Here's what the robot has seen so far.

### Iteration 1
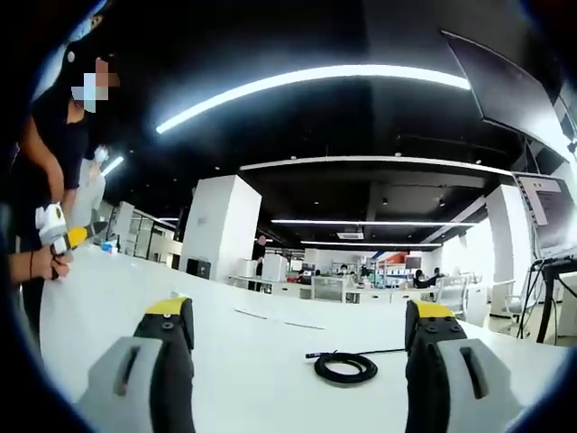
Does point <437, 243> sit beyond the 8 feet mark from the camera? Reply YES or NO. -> YES
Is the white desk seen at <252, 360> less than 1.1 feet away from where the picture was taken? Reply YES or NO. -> YES

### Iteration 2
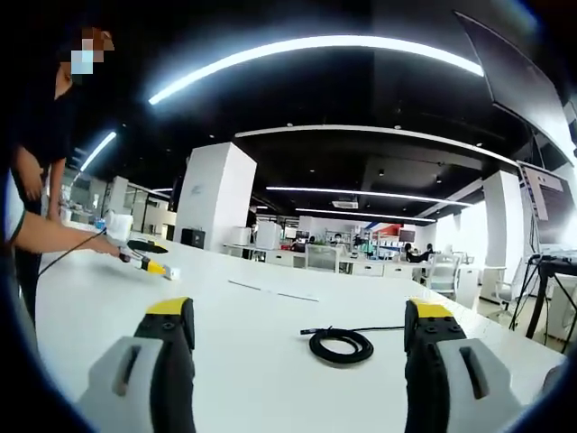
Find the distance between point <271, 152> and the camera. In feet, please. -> Roughly 12.6 feet from the viewpoint.
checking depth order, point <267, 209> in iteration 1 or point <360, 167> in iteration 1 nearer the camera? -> Point <360, 167> in iteration 1 is nearer the lens.

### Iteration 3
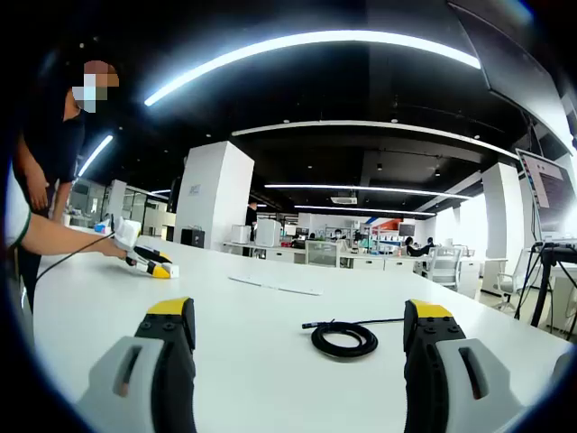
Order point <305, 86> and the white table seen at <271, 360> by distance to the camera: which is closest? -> The nearer one is the white table seen at <271, 360>.
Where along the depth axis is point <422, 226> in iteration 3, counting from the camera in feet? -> Roughly 18.6 feet from the viewpoint.
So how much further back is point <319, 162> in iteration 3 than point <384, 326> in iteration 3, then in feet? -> About 13.5 feet further away.

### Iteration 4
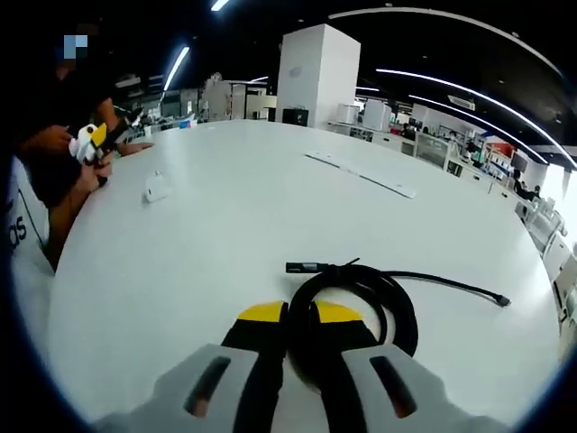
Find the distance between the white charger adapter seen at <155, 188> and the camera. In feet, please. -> Approximately 0.7 feet.
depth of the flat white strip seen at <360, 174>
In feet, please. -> 1.3 feet, roughly.
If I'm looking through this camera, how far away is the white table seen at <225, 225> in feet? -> About 0.7 feet from the camera.
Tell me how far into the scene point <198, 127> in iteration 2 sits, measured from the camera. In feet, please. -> About 9.6 feet from the camera.
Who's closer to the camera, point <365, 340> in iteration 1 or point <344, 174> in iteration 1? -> I'd say point <365, 340> in iteration 1.

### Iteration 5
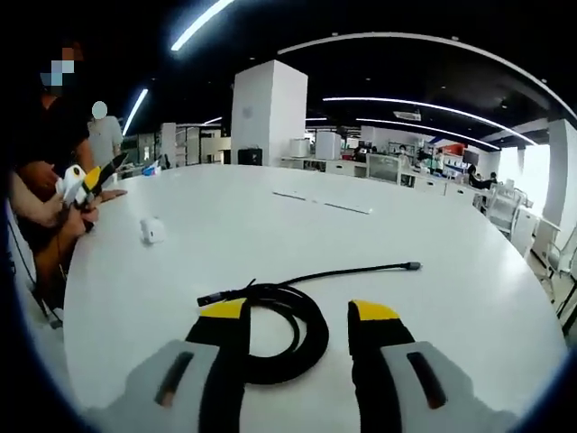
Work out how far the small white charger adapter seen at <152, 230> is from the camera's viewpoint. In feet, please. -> Around 0.8 feet.
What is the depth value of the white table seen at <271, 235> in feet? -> 1.0 feet or so.
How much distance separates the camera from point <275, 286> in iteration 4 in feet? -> Its depth is about 0.5 feet.
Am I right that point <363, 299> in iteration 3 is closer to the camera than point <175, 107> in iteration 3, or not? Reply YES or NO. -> YES
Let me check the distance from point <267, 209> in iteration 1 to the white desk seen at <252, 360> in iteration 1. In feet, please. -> Roughly 16.8 feet in a straight line.
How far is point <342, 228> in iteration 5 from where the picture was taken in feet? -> Roughly 1.1 feet.
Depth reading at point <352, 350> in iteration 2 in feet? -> It's 0.7 feet away.
